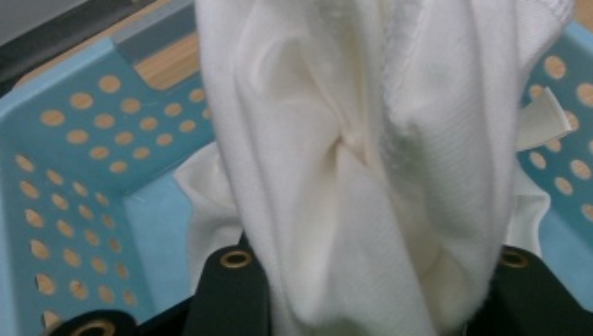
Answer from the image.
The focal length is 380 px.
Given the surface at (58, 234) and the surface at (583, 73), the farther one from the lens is the surface at (58, 234).
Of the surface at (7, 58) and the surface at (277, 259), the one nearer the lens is the surface at (277, 259).
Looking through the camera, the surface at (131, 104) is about 19.3 centimeters away.
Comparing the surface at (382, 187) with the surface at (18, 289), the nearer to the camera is the surface at (382, 187).
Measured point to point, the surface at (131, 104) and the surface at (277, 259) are 15.1 centimeters apart.
